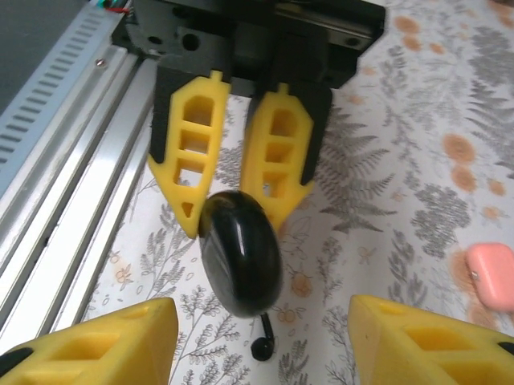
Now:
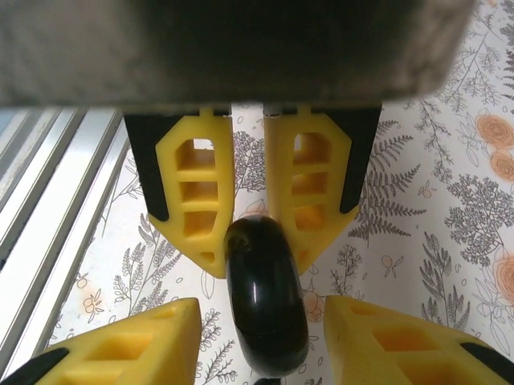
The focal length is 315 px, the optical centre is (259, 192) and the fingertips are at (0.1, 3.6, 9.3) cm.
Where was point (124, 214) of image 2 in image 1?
[148, 204]
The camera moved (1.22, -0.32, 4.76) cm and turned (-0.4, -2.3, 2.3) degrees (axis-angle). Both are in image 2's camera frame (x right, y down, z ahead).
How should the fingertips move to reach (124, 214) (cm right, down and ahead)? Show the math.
Same point in image 1: (148, 204)
Lens distortion: small
Without the rotation = (148, 204) rotated by (0.4, 2.3, -2.3) degrees = (163, 206)
Disparity in x = 163 - 124 = 39 px
Pixels from centre = 163 - 259 = -96 px
Depth = (focal length · move right - pixels from centre · move ahead) / disparity = (315 · 1.22 - (-96) · 4.76) / 39 = (384.3 - (-456.96)) / 39 = 841.26 / 39 = 21.6 cm
Right of the camera = (x - centre x) · depth / focal length = (124 - 259) · 21.6 / 315 = -9.3 cm
Down from the camera = (y - centre y) · depth / focal length = (214 - 192) · 21.6 / 315 = 1.5 cm
Offset = (right, down, depth) - fingertips = (-9.3, 1.5, 21.6) - (0.1, 3.6, 9.3) = (-9.4, -2.1, 12.3) cm
Between the fingers? no
